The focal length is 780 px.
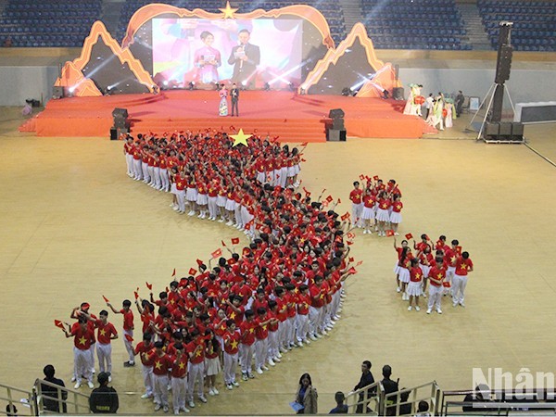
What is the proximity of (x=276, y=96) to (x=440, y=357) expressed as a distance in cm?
2142

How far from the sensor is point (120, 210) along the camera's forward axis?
20.3m

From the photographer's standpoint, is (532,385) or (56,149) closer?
(532,385)

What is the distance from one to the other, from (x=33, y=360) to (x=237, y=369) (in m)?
3.36

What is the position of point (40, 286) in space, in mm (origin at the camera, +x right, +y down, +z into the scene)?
(-4775, 1573, 15578)

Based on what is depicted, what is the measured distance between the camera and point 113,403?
405 inches

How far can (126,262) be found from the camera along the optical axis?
55.4 ft

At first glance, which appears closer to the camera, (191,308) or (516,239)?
(191,308)

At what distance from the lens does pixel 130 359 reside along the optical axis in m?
12.7

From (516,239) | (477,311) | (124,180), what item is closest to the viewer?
(477,311)

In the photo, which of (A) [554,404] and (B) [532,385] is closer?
(A) [554,404]

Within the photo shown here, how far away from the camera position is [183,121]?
94.0 feet

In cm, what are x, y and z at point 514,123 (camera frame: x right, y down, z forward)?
(865, -310, 2875)

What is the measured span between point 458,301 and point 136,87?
70.7 ft

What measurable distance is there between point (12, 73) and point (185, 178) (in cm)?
1919

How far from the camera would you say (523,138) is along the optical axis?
29.0 m

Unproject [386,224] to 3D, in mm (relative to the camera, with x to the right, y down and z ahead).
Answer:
(2650, 395, 19084)

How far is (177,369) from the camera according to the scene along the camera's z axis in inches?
435

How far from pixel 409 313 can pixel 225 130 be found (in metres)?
14.7

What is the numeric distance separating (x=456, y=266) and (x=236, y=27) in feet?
67.9

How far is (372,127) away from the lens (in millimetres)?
29374

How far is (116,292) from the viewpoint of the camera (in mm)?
15389

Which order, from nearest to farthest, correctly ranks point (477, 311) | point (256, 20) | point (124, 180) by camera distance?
point (477, 311) → point (124, 180) → point (256, 20)
